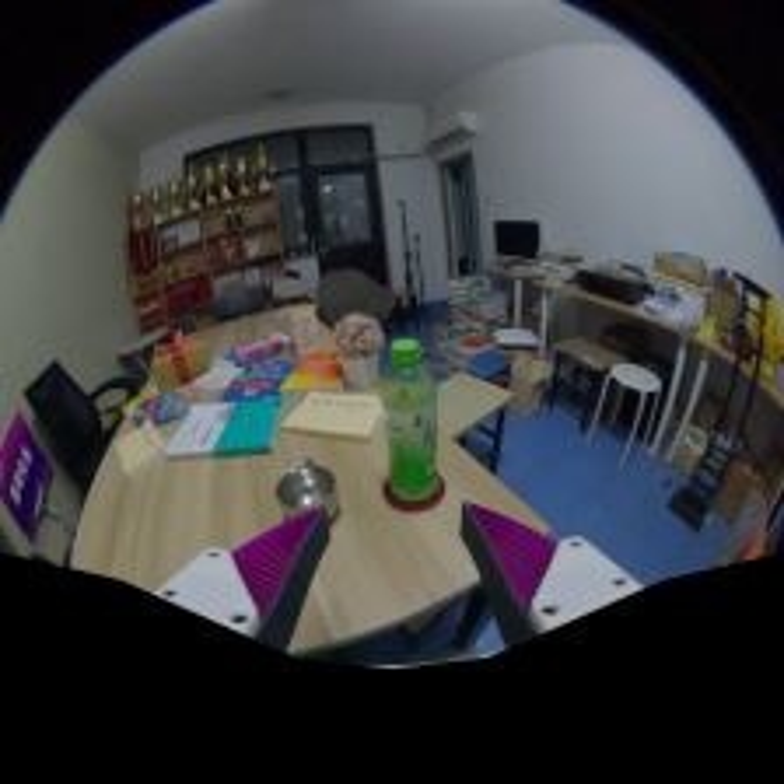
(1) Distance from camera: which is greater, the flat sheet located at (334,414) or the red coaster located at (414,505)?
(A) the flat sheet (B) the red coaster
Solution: A
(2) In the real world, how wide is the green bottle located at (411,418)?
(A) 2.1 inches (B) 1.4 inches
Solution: A
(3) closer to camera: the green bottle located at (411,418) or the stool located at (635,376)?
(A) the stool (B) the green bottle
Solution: B
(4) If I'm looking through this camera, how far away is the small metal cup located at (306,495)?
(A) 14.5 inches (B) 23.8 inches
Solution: A
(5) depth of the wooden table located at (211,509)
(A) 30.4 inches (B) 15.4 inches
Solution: B
